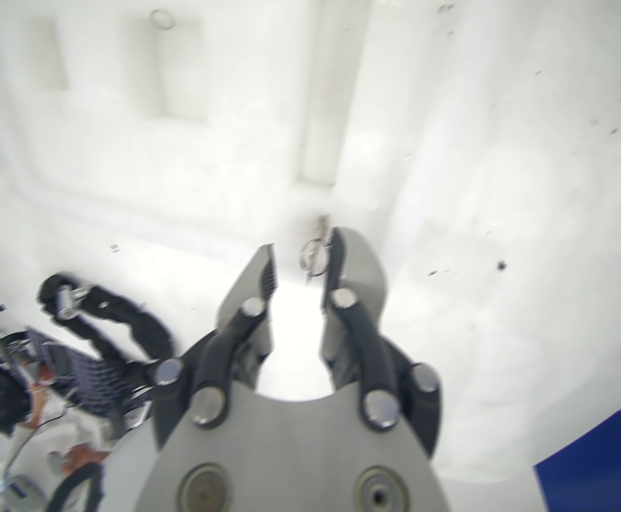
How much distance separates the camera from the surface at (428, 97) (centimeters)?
10 centimetres.
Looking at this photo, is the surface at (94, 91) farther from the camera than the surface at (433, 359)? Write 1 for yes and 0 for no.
0
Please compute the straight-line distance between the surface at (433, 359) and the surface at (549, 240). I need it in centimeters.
14 centimetres.
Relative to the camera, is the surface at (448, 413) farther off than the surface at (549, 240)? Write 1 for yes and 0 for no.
1
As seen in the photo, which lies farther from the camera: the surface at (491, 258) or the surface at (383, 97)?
The surface at (491, 258).
